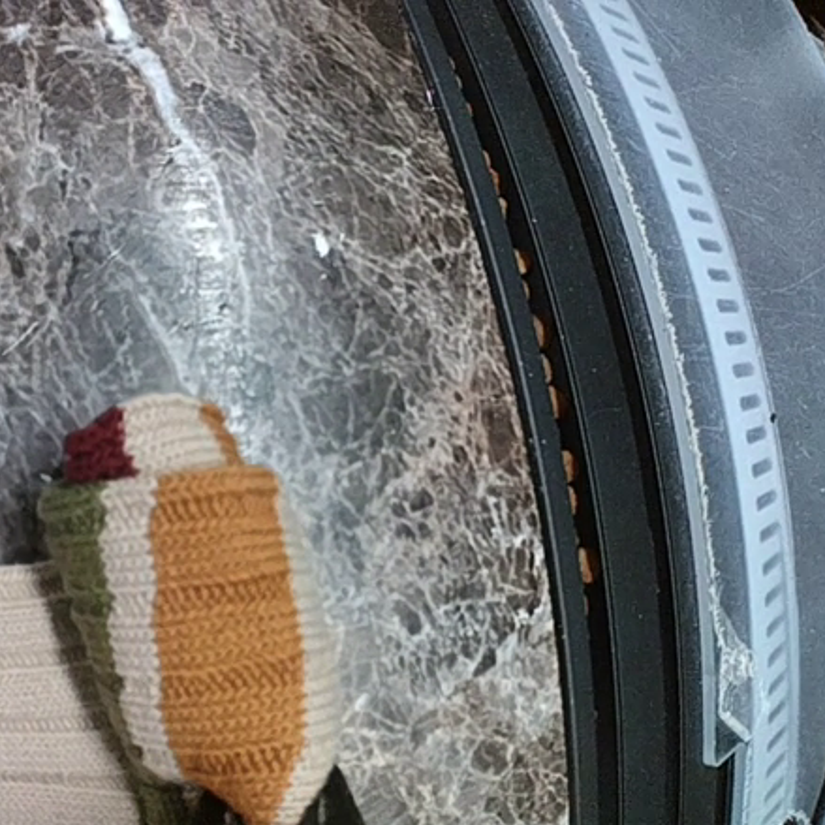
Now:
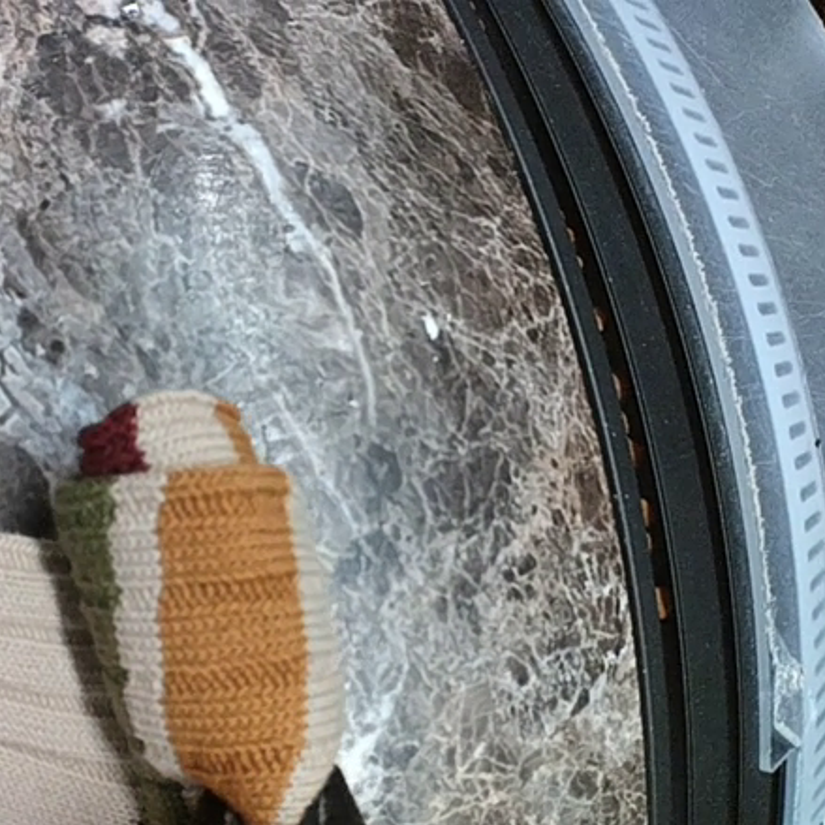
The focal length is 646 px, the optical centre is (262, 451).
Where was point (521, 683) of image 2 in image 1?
[412, 631]
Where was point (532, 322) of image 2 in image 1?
[440, 251]
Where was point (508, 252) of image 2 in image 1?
[417, 182]
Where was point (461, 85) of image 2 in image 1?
[383, 25]
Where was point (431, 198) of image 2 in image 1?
[334, 124]
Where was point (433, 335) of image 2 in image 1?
[322, 253]
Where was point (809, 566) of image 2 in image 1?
[761, 547]
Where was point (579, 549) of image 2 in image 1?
[486, 492]
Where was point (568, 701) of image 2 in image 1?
[470, 659]
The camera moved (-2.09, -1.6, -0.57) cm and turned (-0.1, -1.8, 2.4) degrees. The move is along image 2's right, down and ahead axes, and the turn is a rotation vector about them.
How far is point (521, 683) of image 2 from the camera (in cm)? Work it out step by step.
Match in image 1: (412, 631)
Lens distortion: too large to triangulate
Estimated depth ~ 12.4 cm
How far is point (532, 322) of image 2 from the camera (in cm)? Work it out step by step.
Match in image 1: (440, 251)
Lens distortion: too large to triangulate
Estimated depth ~ 13.8 cm
